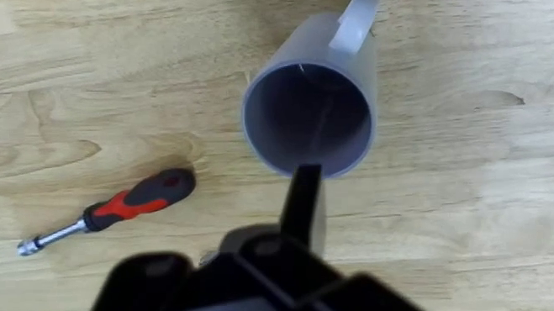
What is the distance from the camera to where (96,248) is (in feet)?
2.106

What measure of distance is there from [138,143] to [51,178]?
0.097 m

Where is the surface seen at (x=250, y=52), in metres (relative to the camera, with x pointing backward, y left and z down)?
(-0.503, 0.020, -0.083)

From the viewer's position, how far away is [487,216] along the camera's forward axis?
1.748ft

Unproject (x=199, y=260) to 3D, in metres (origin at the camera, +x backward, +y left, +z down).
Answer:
(-0.614, 0.071, 0.099)

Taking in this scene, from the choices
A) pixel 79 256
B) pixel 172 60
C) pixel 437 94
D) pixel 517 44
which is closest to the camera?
pixel 517 44

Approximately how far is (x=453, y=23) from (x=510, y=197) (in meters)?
0.168

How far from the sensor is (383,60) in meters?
0.481

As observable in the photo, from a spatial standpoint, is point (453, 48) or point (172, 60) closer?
point (453, 48)

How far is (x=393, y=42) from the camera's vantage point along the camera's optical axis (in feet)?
1.549

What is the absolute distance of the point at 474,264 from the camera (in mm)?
562

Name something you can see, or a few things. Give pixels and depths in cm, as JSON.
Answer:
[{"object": "screwdriver", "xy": [131, 202], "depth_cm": 56.9}]

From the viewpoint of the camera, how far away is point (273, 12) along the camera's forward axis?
18.96 inches

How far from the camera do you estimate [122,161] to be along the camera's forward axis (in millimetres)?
583

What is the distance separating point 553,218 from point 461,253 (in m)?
0.090

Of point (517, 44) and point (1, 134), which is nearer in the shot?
point (517, 44)

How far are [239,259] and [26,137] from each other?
52.0 centimetres

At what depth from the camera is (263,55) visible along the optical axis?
1.648ft
